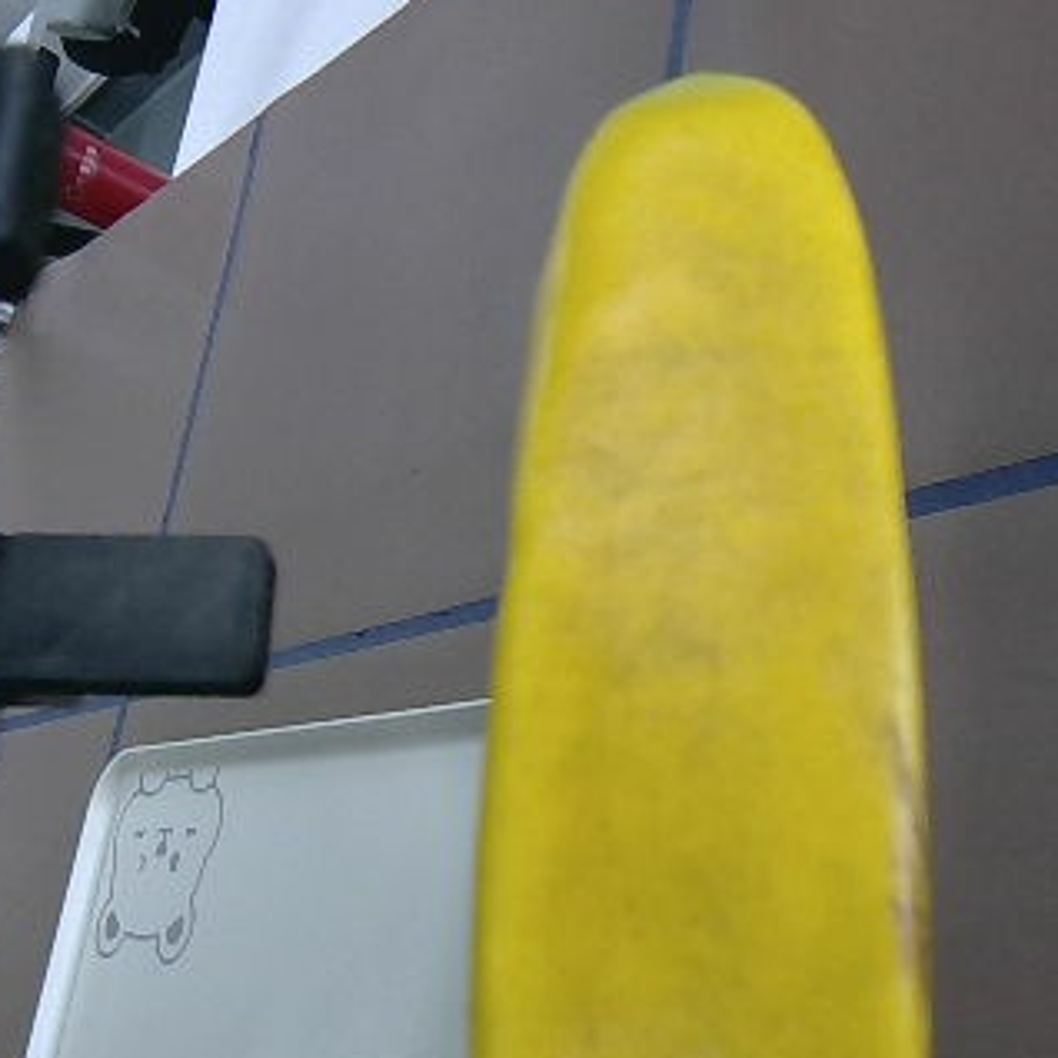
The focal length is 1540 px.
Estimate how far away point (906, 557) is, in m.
0.126
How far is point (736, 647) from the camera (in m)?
0.122
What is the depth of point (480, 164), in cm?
76.4
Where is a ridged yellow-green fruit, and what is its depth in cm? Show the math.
Location: (697, 996)
Endpoints: (490, 765), (923, 765)
Span in pixels = 923 − 490 = 433 px
True span ≈ 3.5 cm
Depth = focal length × true span / span in pixels = 1540 × 3.5 / 433 = 12.4 cm
